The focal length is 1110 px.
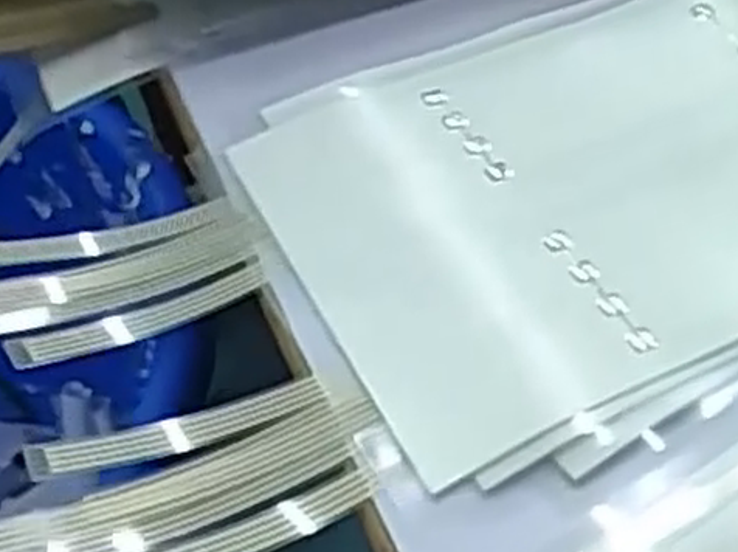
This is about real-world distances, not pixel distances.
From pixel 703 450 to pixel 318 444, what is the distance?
112mm

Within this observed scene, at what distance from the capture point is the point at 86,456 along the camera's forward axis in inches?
12.67

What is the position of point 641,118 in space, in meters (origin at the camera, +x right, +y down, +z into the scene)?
(0.102, -0.059, 0.406)

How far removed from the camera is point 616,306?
1.136ft

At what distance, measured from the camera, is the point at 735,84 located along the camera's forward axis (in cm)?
41.0

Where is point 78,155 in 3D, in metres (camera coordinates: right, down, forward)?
(-0.181, -0.077, 0.729)

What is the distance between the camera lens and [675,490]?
30.5cm

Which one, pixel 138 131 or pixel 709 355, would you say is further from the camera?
pixel 138 131

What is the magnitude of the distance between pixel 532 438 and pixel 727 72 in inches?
7.12

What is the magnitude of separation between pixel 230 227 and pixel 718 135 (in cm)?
17.9

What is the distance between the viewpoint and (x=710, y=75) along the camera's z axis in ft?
1.350

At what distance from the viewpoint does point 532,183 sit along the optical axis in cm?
38.4

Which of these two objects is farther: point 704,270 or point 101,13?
point 101,13

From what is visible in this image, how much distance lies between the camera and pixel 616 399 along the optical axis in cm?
32.4

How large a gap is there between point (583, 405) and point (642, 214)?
88mm

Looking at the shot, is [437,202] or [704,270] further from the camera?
[437,202]

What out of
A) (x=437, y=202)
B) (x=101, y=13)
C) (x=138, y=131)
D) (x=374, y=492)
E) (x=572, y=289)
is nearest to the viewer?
(x=374, y=492)

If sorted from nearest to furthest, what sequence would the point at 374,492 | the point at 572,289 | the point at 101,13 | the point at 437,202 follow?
the point at 374,492
the point at 572,289
the point at 437,202
the point at 101,13

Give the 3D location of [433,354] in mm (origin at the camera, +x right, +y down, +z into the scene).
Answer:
(21, 25, 357)

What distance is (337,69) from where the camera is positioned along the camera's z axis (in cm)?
44.2

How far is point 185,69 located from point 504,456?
22.2cm

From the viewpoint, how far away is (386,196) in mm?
402

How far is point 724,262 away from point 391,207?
11.9 cm
